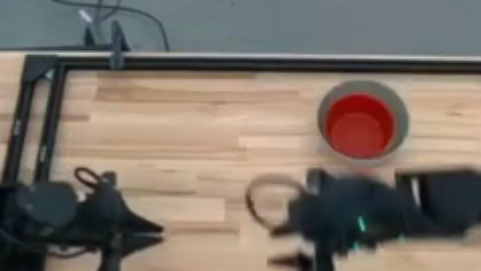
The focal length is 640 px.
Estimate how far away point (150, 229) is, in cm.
97.9
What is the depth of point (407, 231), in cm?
70.9
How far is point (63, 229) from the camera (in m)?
0.887
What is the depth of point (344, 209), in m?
0.701
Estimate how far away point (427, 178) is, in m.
0.734
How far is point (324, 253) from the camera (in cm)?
81.1
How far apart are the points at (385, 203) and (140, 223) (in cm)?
42.0
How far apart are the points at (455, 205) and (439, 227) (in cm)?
3.0
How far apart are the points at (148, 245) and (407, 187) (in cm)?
42.3
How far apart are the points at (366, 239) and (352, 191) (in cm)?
9.7
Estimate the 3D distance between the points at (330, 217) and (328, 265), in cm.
6.7
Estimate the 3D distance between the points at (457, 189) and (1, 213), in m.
0.589
